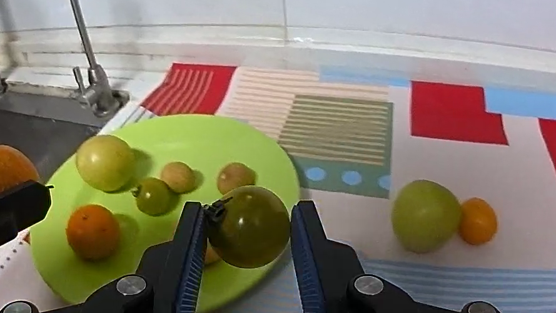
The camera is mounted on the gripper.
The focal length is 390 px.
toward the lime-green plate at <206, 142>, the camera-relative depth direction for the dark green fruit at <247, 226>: farther
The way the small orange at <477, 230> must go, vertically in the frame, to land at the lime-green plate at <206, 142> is up.
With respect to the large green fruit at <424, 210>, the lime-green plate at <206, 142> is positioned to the left in the frame.
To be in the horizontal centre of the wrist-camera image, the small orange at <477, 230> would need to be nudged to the left.
